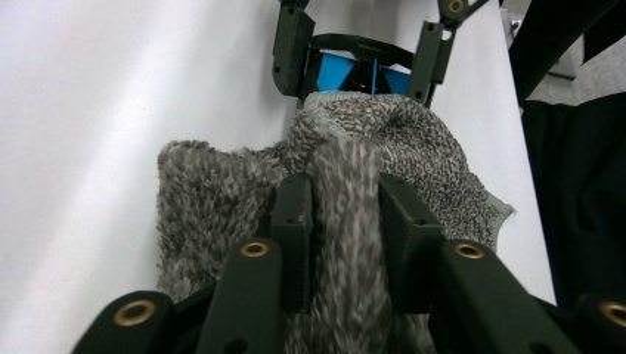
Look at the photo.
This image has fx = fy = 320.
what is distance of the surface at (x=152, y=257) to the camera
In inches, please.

Roughly 5.6in

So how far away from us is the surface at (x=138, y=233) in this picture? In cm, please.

Roughly 14.4cm

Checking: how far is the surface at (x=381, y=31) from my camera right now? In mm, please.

Roughly 216mm

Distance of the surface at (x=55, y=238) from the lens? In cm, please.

Roughly 14.0cm

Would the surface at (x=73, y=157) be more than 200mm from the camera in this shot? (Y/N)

N

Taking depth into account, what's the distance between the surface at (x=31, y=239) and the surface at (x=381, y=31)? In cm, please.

Roughly 22.5cm

